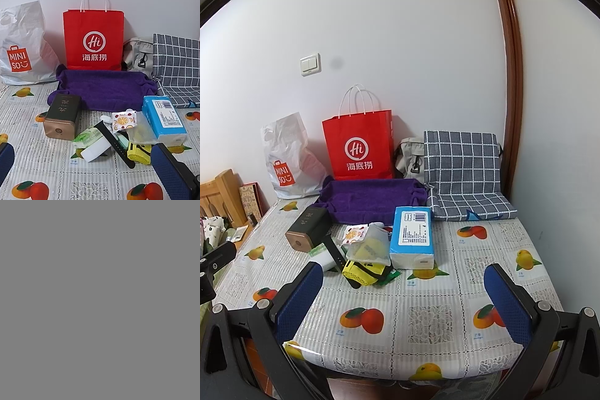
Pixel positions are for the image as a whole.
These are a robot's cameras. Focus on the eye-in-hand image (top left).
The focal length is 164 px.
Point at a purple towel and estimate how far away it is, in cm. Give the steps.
Pixel: (104, 88)
Edge pixels: (57, 85), (156, 95)
Apparent span = √((156 − 57)² + (95 − 85)²) = 100 px
Real span ≈ 34.5 cm
Depth = focal length × real span ÷ apparent span = 164 × 34.5 ÷ 100 = 56.6 cm
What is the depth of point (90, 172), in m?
0.339
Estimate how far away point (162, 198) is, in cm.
27.1
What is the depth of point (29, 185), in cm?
30.7
